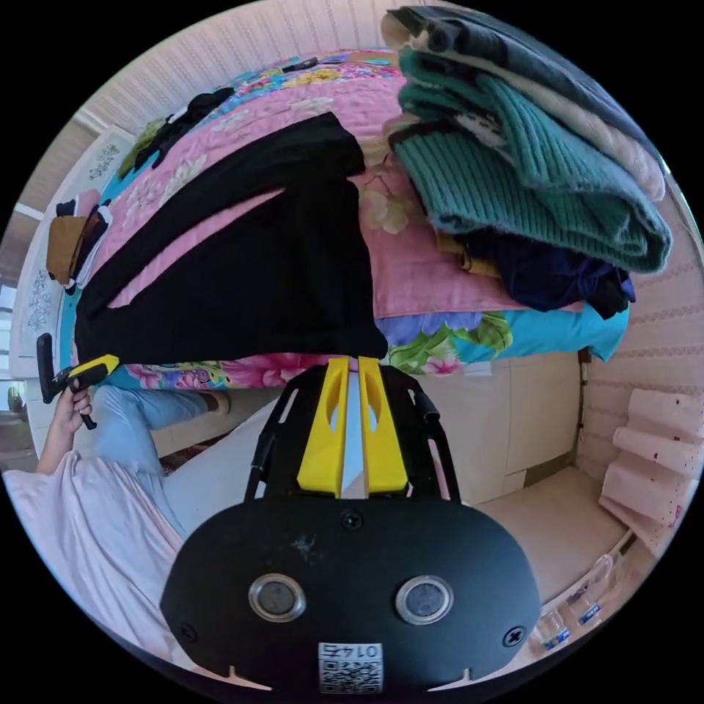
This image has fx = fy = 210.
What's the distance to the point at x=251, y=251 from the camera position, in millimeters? 238 millimeters
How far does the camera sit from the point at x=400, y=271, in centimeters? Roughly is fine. 22 centimeters
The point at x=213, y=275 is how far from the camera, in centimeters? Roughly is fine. 24 centimeters
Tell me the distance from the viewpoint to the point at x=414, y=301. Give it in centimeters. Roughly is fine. 23 centimeters
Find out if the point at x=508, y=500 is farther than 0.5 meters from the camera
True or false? True
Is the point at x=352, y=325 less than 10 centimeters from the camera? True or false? False
